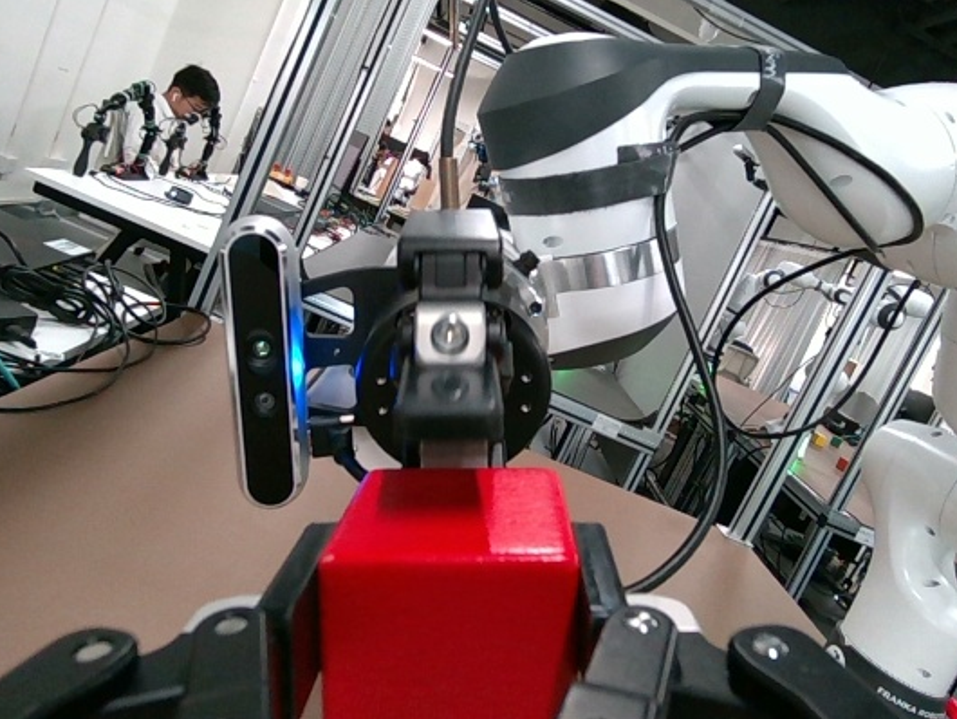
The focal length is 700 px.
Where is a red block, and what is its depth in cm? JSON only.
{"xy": [448, 568], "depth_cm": 12.9}
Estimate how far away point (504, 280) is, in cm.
18.1
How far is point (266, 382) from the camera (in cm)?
21.4
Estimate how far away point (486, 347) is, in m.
0.155
